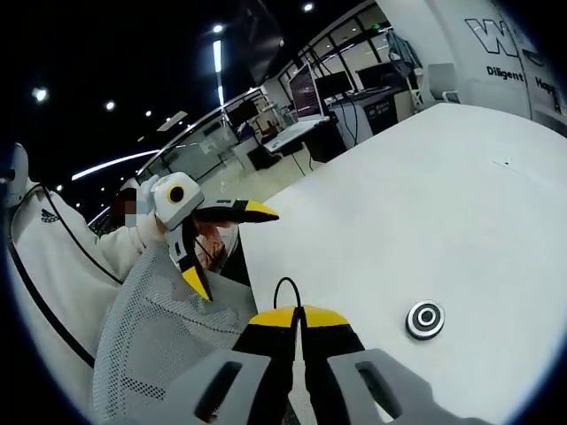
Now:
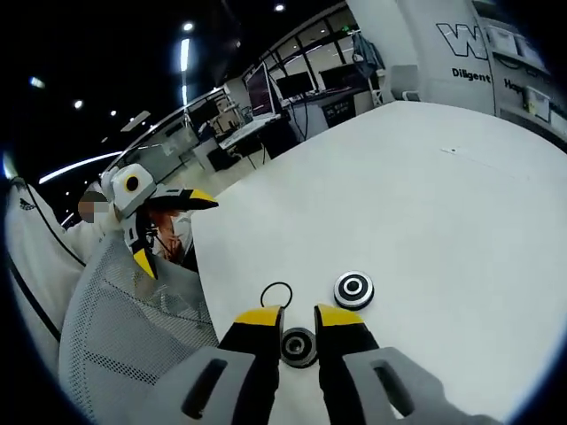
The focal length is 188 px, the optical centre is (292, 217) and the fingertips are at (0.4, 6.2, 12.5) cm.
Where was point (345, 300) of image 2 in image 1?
[417, 331]
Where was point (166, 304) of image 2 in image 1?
[217, 321]
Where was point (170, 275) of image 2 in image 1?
[221, 291]
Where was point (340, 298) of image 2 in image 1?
[413, 329]
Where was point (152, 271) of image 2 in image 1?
[205, 291]
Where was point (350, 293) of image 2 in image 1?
[424, 324]
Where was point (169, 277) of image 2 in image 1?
[220, 293]
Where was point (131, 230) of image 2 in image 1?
[177, 245]
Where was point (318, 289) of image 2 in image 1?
[384, 316]
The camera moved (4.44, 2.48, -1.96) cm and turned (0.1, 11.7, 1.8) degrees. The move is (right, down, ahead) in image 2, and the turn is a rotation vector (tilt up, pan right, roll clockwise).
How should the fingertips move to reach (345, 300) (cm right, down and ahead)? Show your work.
In image 1: (417, 331)
Lens distortion: too large to triangulate
Depth ~ 17.0 cm
Right of the camera ~ 5.3 cm
Down from the camera ~ 8.3 cm
Offset = (right, down, depth) - fingertips = (5.3, 8.3, 17.0) - (0.4, 6.2, 12.5) = (4.9, 2.1, 4.5) cm
Between the fingers? no
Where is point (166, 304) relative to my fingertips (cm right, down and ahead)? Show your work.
In image 1: (217, 321)
Lens distortion: large, but it has little effect on this depth
Corrected for the turn = (217, 321) rotated by (-0.1, -11.7, -1.8) degrees = (172, 336)
Shift in y = 336 - 304 = 32 px
Pixels from centre = 336 - 217 = 119 px
Depth = (focal length * move down - pixels from centre * move ahead) / shift = (188 * 2.48 - 119 * (-1.96)) / 32 = (466.24 - (-233.24)) / 32 = 699.48 / 32 = 21.9 cm
Right of the camera ~ -19.4 cm
Down from the camera ~ 13.3 cm
Offset = (right, down, depth) - fingertips = (-19.4, 13.3, 21.9) - (0.4, 6.2, 12.5) = (-19.8, 7.1, 9.4) cm
Between the fingers? no
